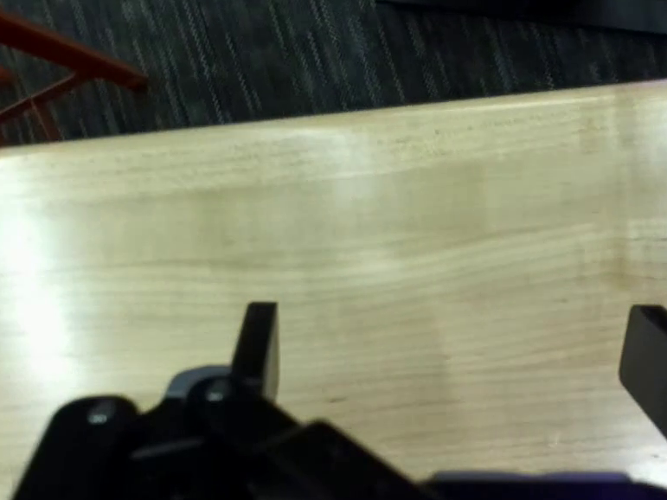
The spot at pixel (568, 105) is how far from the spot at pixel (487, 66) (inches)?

37.5 in

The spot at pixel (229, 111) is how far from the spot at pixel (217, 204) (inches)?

37.6 in

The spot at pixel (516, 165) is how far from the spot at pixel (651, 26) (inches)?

41.5 in

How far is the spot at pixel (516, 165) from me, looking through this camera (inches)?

9.4 in

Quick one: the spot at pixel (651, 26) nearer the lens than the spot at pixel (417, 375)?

nope

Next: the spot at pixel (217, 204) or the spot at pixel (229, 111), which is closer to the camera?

the spot at pixel (217, 204)

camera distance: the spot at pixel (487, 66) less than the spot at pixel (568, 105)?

nope

